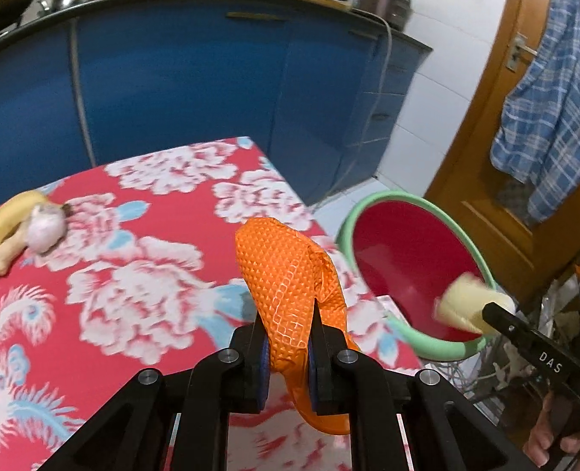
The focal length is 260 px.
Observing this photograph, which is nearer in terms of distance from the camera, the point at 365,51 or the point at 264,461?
the point at 264,461

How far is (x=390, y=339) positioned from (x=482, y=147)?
1.08 metres

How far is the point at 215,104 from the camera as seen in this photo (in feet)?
1.70

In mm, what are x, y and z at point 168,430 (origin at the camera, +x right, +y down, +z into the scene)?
(-37, 59, 57)

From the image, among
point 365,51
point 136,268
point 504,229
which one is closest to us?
point 136,268

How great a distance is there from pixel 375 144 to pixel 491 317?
111.9 cm

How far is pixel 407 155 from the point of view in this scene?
1.19m

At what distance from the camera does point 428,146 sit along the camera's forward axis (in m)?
1.08

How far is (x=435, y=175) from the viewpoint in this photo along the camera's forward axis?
1.09 meters

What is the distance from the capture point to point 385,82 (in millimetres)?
859

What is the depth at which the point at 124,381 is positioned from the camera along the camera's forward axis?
0.456 feet

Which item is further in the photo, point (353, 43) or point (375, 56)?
point (375, 56)

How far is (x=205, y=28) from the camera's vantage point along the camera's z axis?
1.217 ft

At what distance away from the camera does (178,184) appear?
288mm

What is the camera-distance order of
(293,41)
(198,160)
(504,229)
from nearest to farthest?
(198,160) < (293,41) < (504,229)

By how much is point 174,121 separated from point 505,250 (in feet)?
4.48

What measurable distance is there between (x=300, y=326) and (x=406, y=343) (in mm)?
158

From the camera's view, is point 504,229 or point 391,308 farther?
point 504,229

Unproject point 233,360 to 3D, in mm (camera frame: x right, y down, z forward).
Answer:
(-18, 39, 75)

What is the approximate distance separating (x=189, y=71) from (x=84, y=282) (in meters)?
0.44

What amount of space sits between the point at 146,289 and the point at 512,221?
1.30 meters

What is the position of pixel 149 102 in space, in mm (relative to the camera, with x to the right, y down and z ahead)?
(-272, -257, 411)

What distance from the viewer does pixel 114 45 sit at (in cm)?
28.4
